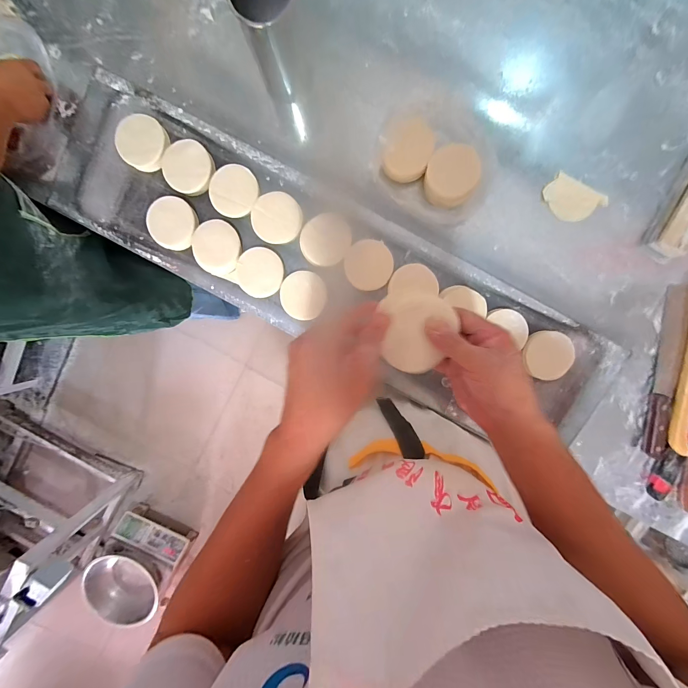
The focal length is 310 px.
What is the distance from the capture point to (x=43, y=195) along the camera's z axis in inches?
24.58

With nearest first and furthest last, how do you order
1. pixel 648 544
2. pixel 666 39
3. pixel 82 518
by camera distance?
1. pixel 666 39
2. pixel 82 518
3. pixel 648 544

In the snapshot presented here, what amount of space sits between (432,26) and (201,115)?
0.43 meters

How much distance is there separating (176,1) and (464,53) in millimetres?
521

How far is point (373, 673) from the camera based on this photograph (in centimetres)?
15.3

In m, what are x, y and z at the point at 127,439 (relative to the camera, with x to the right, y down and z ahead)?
(-1.118, 0.494, 1.624)

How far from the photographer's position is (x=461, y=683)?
15.9 centimetres

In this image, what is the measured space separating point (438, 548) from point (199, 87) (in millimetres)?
782

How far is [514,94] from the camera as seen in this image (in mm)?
544

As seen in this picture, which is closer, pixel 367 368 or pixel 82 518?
pixel 367 368

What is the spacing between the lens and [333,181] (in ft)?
1.86

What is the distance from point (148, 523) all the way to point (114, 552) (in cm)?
15.9

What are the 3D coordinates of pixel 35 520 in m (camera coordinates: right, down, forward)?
(-1.223, 0.701, 1.244)

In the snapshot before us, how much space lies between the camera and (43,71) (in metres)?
0.57

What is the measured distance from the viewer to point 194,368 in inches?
63.68

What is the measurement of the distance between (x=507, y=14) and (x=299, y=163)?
0.44 metres

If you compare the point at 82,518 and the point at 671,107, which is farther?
the point at 82,518

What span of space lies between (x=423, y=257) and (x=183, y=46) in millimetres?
578

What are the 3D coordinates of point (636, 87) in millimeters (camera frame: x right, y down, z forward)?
(511, -449, 549)

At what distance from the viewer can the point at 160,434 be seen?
166.7 cm

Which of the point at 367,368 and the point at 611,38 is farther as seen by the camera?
the point at 611,38

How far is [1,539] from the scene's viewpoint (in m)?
1.62

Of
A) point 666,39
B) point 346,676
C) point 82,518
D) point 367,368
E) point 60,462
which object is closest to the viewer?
point 346,676
